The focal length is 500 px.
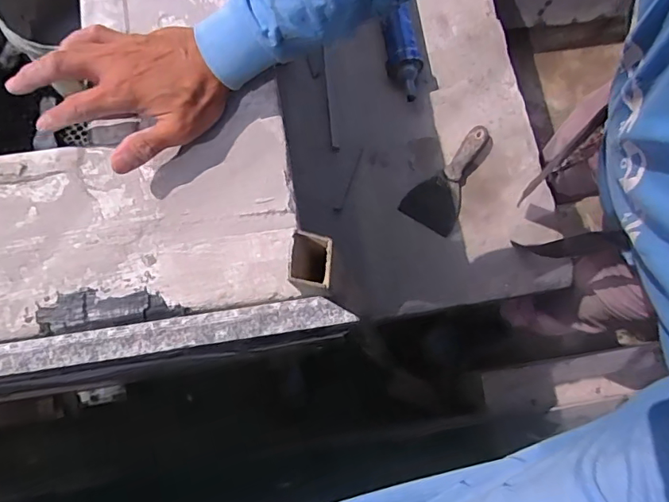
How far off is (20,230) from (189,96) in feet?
0.569

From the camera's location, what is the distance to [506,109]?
891 millimetres

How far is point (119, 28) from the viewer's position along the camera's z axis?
44.0 cm

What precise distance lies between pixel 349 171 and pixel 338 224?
0.098m

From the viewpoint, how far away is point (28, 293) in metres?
0.387

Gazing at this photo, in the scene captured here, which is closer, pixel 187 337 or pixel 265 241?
pixel 187 337

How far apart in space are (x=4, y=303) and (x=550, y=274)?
2.479 ft

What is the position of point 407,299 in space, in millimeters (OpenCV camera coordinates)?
(119, 79, 799)

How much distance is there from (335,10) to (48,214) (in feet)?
0.915

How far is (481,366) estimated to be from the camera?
1345 millimetres

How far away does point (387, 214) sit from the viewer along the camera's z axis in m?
0.830

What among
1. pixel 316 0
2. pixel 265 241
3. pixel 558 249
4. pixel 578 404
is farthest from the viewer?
pixel 578 404

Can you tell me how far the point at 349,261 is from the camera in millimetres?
800

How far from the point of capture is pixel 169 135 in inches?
15.22

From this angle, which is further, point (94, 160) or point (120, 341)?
point (94, 160)

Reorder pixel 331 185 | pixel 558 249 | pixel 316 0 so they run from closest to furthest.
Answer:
1. pixel 316 0
2. pixel 558 249
3. pixel 331 185

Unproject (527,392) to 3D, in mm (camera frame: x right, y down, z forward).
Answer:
(454, 334, 1166)

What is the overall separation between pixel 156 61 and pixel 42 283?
195mm

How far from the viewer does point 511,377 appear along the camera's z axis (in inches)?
46.35

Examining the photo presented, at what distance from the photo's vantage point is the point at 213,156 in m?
0.421

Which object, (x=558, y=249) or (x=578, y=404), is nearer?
(x=558, y=249)

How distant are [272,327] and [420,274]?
55.6 cm

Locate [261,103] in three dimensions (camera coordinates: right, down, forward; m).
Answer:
(-0.064, -0.129, 0.435)
